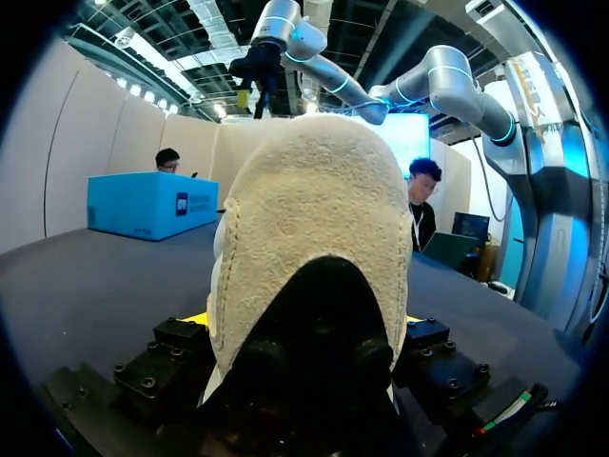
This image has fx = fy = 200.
closer: the spot at (473, 188) or the spot at (398, 228) - the spot at (398, 228)
the spot at (163, 89) distance to camera - 3162 mm
range the spot at (448, 249) to the spot at (473, 188) - 2504 mm
